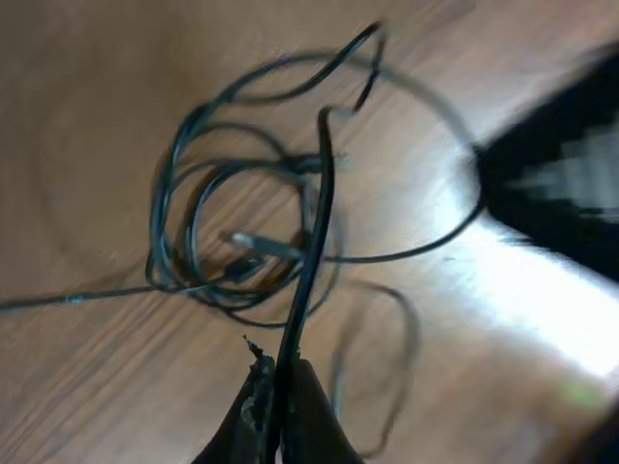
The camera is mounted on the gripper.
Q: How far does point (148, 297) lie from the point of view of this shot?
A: That's 26.8 cm.
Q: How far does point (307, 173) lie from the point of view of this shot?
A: That's 27.8 cm.
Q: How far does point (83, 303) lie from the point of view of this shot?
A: That's 26.1 cm.
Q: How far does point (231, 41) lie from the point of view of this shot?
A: That's 26.2 cm.
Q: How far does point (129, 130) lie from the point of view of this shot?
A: That's 25.6 cm.
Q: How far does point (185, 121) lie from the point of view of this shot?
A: That's 26.1 cm.
